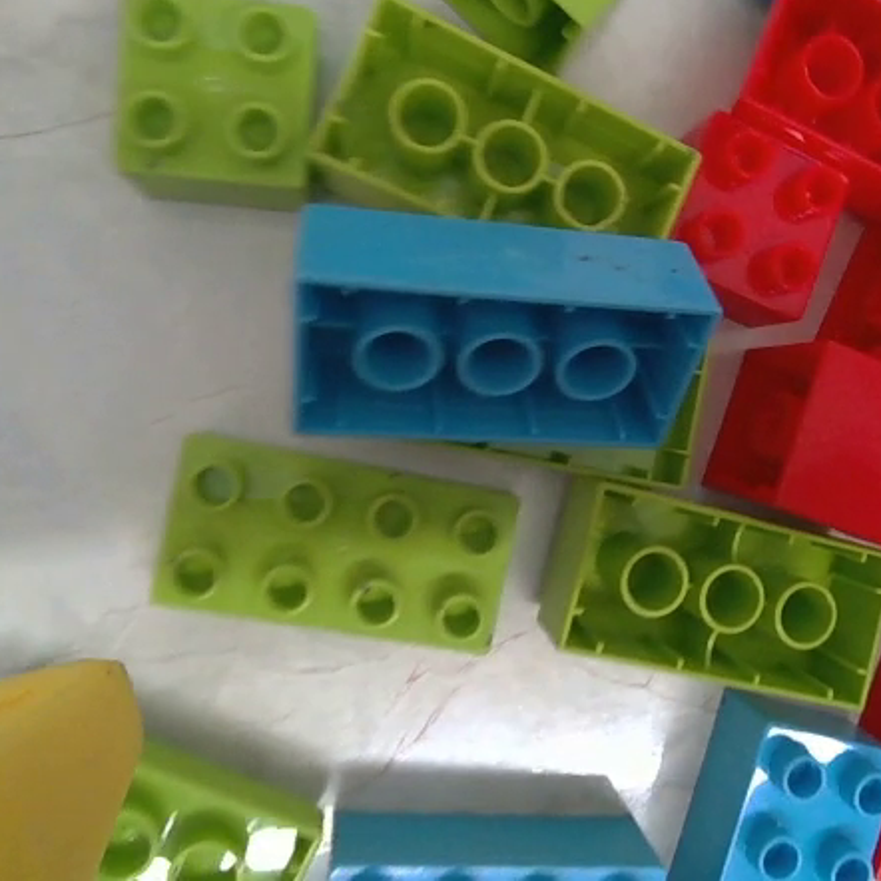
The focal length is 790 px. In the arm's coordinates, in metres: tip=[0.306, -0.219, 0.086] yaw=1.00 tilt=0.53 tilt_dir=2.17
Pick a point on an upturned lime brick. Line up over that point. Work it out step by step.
Upturned lime brick: at (722, 592)
Where the gripper would land: (459, 599)
Error right in the image ≈ 0.051 m
Error up in the image ≈ 0.000 m
Image right, in the arm's axes = (cos(yaw), sin(yaw)) = (cos(1.00), sin(1.00)) = (0.540, 0.841)
Image up, in the arm's axes = (-sin(yaw), cos(yaw)) = (-0.841, 0.540)
Move = error right * image right + error up * image up = 0.051 * (0.540, 0.841) + 0.000 * (-0.841, 0.540) = (0.028, 0.043) m
New position = tip + move = (0.306, -0.219) + (0.028, 0.043) = (0.334, -0.176) m
Distance to move = sqrt(0.028^2 + 0.043^2) = 0.051 m
Lined up to begin with (within 0.02 m)? 0.051 >= 0.02, so no
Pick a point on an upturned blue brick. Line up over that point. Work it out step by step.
Upturned blue brick: at (503, 333)
Where the gripper would land: (459, 599)
Error right in the image ≈ 0.002 m
Error up in the image ≈ 0.047 m
Image right, in the arm's axes = (cos(yaw), sin(yaw)) = (cos(1.00), sin(1.00)) = (0.540, 0.841)
Image up, in the arm's axes = (-sin(yaw), cos(yaw)) = (-0.841, 0.540)
Move = error right * image right + error up * image up = 0.002 * (0.540, 0.841) + 0.047 * (-0.841, 0.540) = (-0.038, 0.027) m
New position = tip + move = (0.306, -0.219) + (-0.038, 0.027) = (0.268, -0.192) m
Distance to move = sqrt((-0.038)^2 + 0.027^2) = 0.047 m
Lined up to begin with (within 0.02 m)? 0.047 >= 0.02, so no
